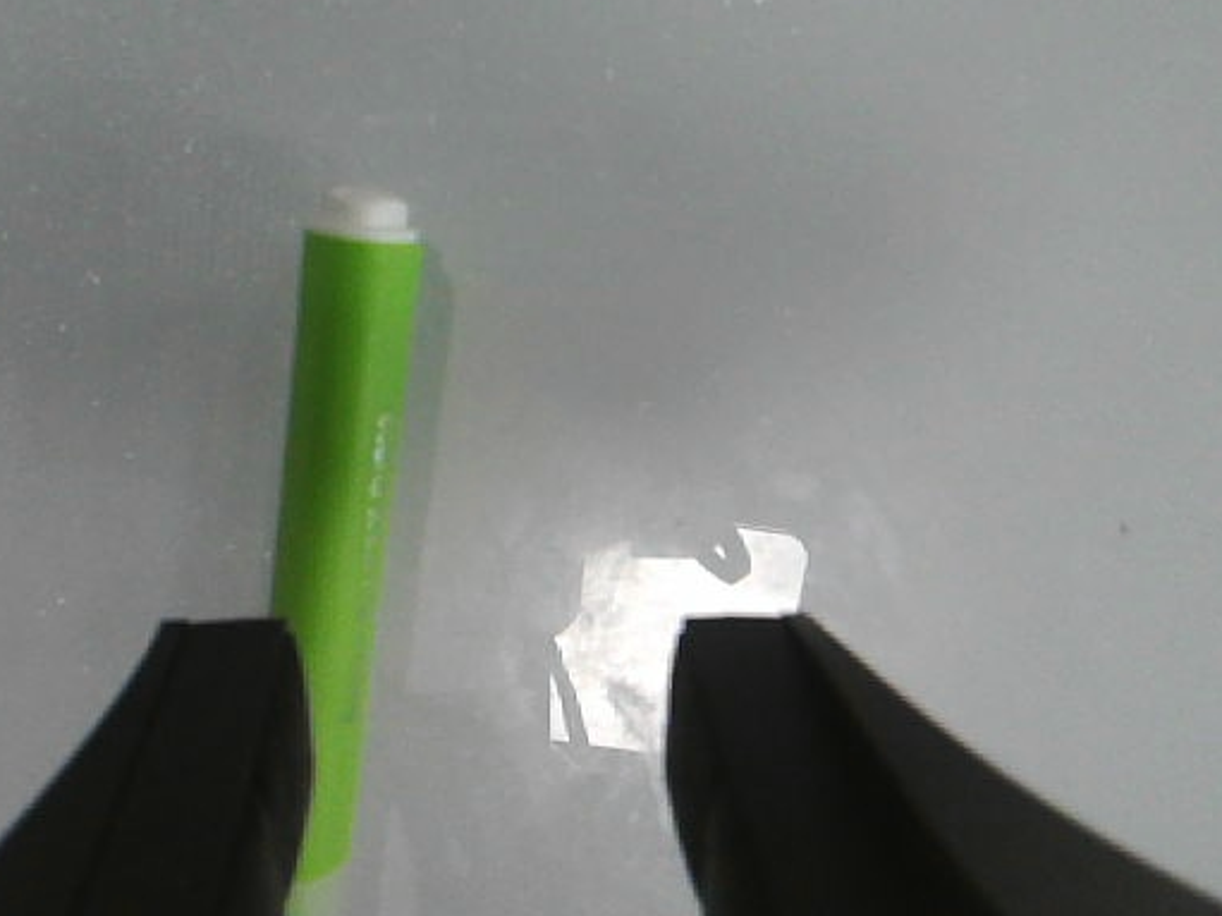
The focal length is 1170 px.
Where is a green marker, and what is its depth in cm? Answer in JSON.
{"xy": [362, 254], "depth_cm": 15.1}
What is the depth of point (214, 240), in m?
0.168
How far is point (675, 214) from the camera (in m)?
0.165
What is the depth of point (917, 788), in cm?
8.1
